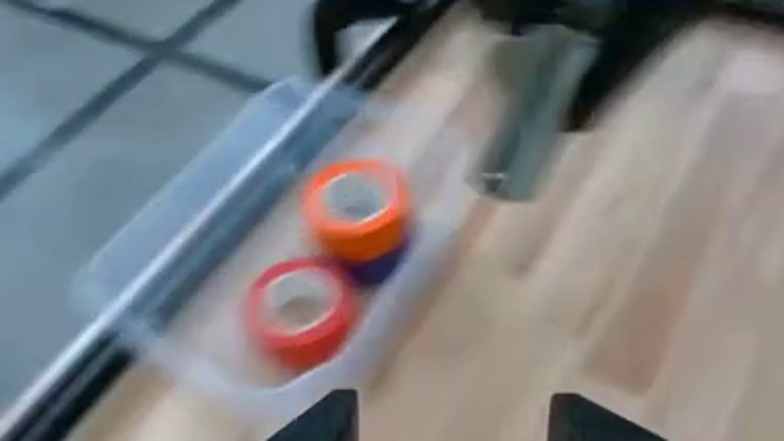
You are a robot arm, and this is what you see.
If the photo is cropped starting at the upper edge, would the red roll at (302, 299) be removed before the orange roll at (357, 192)?
Answer:
no
With y measured upward from the image's bottom edge, which of the orange roll at (357, 192) or the red roll at (302, 299) comes first when sorting by y descending?
Answer:
the orange roll
